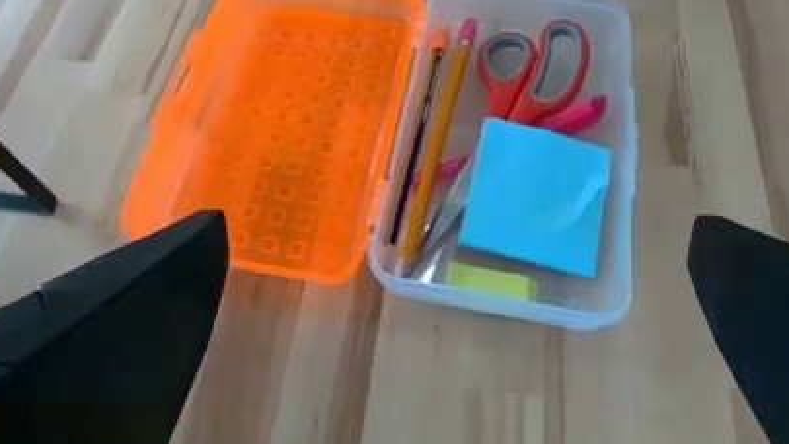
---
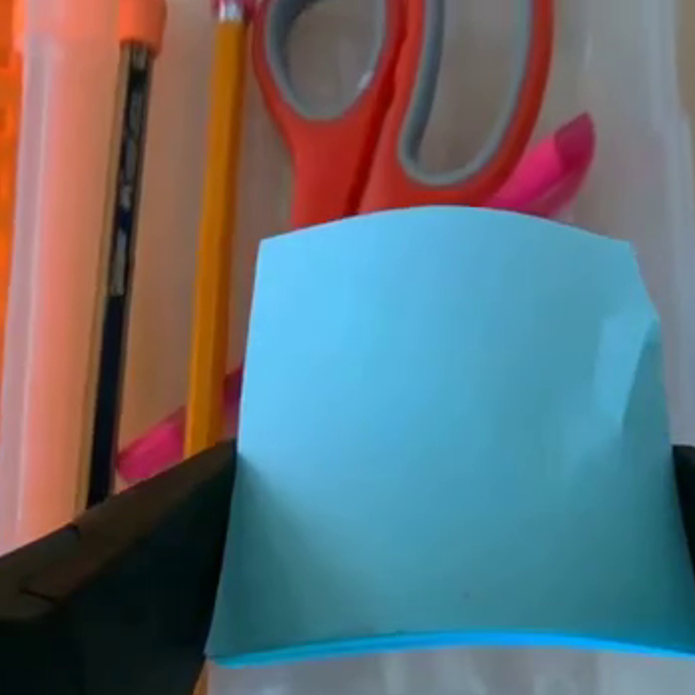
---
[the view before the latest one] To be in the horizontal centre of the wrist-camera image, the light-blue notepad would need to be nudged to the left.
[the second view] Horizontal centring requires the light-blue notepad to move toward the left.
